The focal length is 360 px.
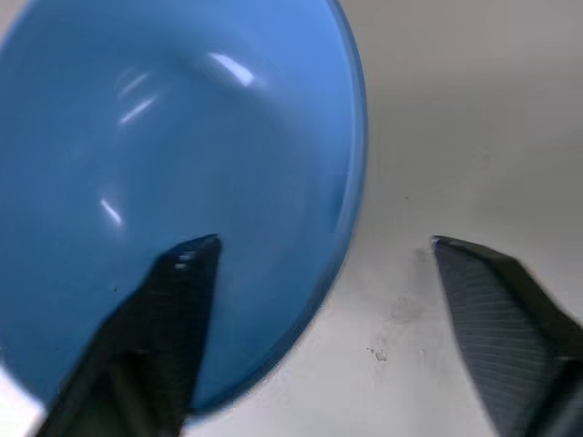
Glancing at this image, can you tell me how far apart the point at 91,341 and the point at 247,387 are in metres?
0.03

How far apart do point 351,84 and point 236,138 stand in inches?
2.42

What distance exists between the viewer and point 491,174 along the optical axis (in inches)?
3.82

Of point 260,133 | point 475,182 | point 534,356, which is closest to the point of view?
point 534,356

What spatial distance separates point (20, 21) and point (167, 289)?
10.1 cm

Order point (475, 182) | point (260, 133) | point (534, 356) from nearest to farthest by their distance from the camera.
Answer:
point (534, 356), point (475, 182), point (260, 133)

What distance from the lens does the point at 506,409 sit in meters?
0.07

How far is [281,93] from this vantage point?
0.11 meters

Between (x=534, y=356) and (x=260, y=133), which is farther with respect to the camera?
(x=260, y=133)

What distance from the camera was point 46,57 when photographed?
0.12m

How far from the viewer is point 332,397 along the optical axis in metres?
0.10

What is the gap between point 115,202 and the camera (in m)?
0.14

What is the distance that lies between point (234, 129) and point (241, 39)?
2.9cm

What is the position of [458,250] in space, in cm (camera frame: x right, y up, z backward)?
(4.0, -0.7, -8.6)

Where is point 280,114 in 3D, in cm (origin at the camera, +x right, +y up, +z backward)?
(-0.3, 3.4, -11.6)

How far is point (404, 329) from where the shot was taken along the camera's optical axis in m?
0.10

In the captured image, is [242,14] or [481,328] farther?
[242,14]

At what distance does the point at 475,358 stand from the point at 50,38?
0.15 metres

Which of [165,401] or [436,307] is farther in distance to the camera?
[436,307]

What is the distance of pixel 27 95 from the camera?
118mm

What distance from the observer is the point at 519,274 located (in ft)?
0.23

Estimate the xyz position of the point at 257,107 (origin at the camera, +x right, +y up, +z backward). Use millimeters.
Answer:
(-11, 38, -121)
